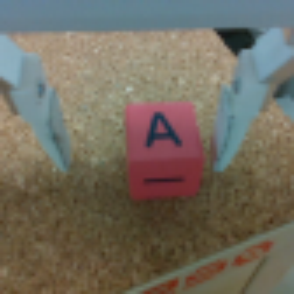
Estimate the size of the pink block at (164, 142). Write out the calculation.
Physical size: about 4.3 cm
Endpoints: (164, 103), (164, 194)
Apparent size = 194 - 103 = 91 px
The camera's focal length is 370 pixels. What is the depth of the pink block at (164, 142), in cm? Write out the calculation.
Depth = focal length * physical size / apparent size = 370 * 4.3 / 91 = 17.5 cm
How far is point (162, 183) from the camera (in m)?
0.17
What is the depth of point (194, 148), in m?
0.16
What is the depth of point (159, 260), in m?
0.17
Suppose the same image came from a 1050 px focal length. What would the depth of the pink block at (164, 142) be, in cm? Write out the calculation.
Depth = focal length * physical size / apparent size = 1050 * 4.3 / 91 = 49.6 cm
